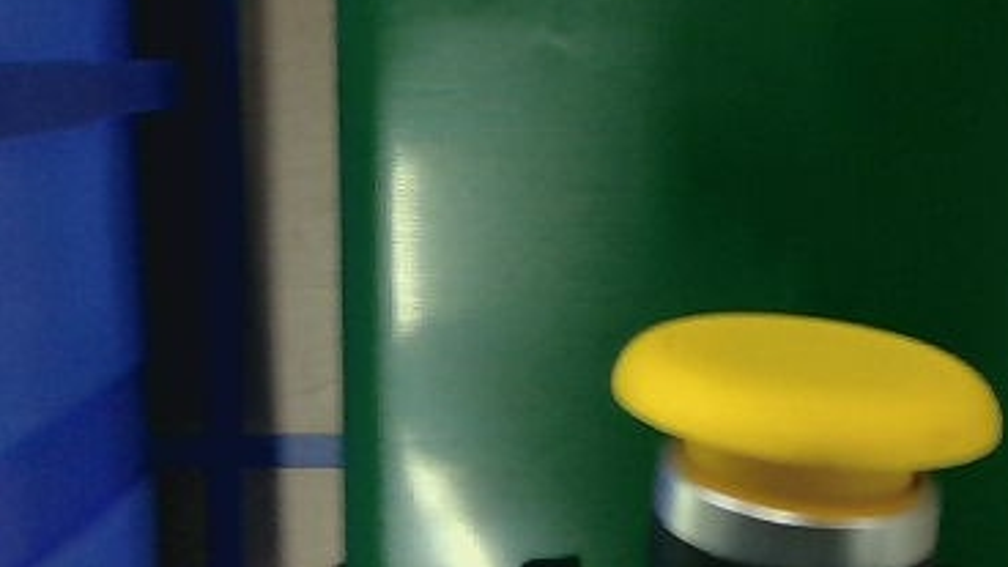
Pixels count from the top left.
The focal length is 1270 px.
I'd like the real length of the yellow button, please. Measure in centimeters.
I make the yellow button about 4.9 cm.
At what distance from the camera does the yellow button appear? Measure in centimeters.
It's 15.1 cm away.
